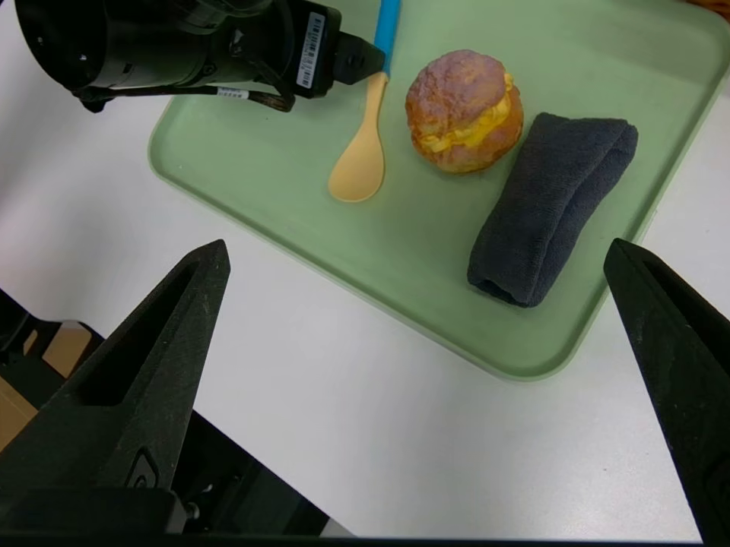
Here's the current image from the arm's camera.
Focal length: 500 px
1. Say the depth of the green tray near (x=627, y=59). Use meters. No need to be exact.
0.33
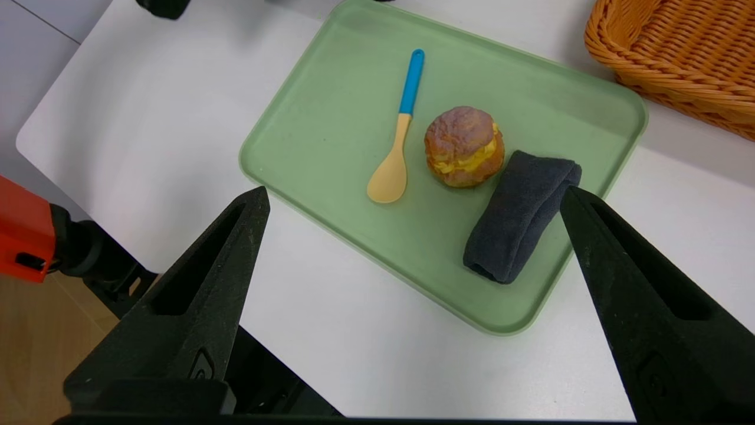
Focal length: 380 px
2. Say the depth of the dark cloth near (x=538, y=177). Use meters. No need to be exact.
0.33
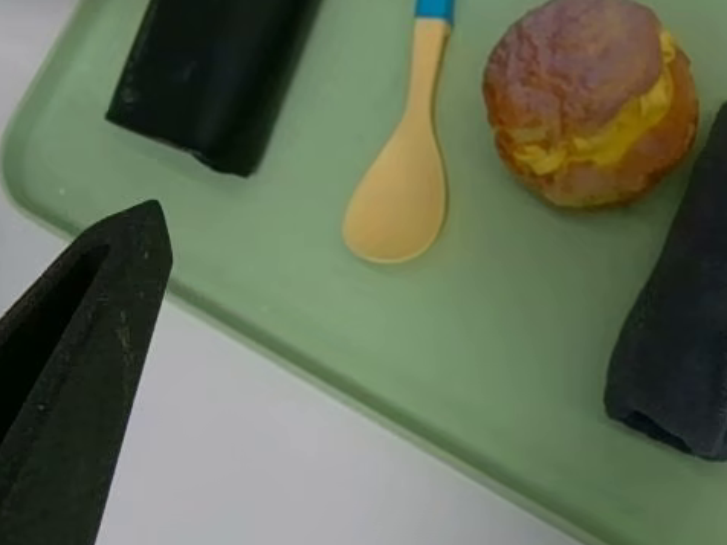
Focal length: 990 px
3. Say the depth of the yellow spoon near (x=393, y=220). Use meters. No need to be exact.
0.40
